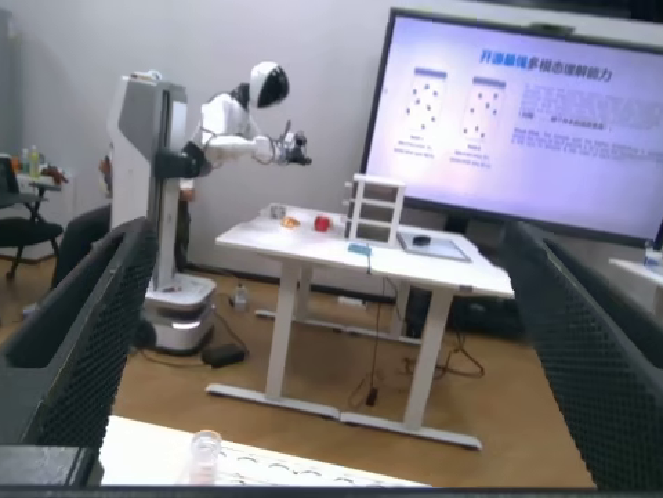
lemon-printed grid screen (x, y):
not in view
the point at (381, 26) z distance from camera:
3.01m
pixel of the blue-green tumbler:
can't see any blue-green tumbler
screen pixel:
(549, 118)
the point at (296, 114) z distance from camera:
3.20m
